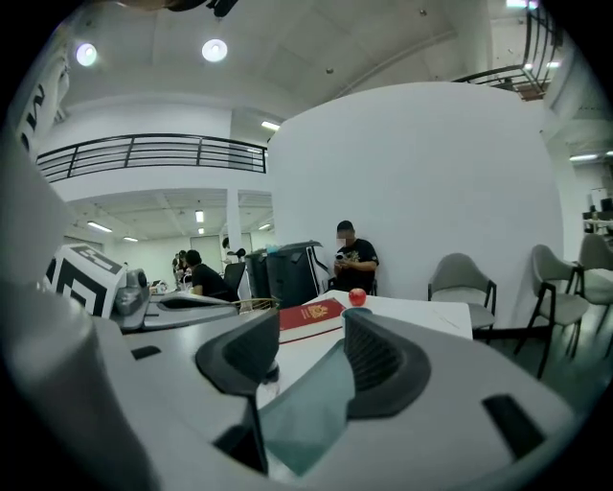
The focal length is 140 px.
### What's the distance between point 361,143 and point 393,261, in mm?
1315

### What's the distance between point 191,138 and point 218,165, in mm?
943

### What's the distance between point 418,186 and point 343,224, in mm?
792

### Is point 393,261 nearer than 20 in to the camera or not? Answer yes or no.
no

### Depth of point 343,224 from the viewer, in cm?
146.7

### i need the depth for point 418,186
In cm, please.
104.4

